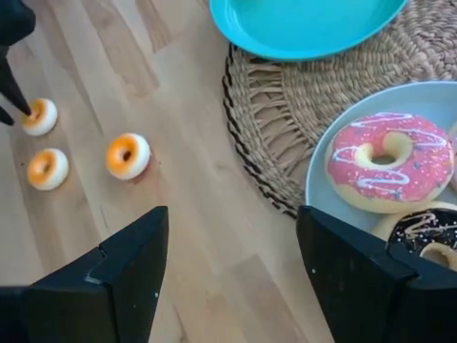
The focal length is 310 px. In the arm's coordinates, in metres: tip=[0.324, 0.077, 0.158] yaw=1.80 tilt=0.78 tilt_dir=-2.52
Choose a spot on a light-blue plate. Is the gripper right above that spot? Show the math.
Light-blue plate: pixel (336, 195)
Where the gripper would land: (294, 257)
Error right in the picture ≈ 0.039 m
Error up in the picture ≈ 0.044 m
Picture right, in the arm's axes = (cos(yaw), sin(yaw)) = (cos(1.80), sin(1.80)) = (-0.227, 0.974)
Picture up, in the arm's axes = (-sin(yaw), cos(yaw)) = (-0.974, -0.227)
Move = error right × picture right + error up × picture up = 0.039 × (-0.227, 0.974) + 0.044 × (-0.974, -0.227) = (-0.052, 0.028) m
Target = tip + move = (0.324, 0.077) + (-0.052, 0.028) = (0.272, 0.105) m
Distance to move = √((-0.052)² + 0.028²) = 0.059 m
Lined up (within 0.02 m)? 0.059 ≥ 0.02, so no
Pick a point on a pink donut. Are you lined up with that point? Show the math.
Pink donut: pixel (392, 157)
Where the gripper would land: (294, 257)
Error right in the picture ≈ 0.082 m
Error up in the picture ≈ 0.068 m
Picture right, in the arm's axes = (cos(yaw), sin(yaw)) = (cos(1.80), sin(1.80)) = (-0.227, 0.974)
Picture up, in the arm's axes = (-sin(yaw), cos(yaw)) = (-0.974, -0.227)
Move = error right × picture right + error up × picture up = 0.082 × (-0.227, 0.974) + 0.068 × (-0.974, -0.227) = (-0.085, 0.064) m
Target = tip + move = (0.324, 0.077) + (-0.085, 0.064) = (0.239, 0.141) m
Distance to move = √((-0.085)² + 0.064²) = 0.106 m
Lined up (within 0.02 m)? 0.106 ≥ 0.02, so no
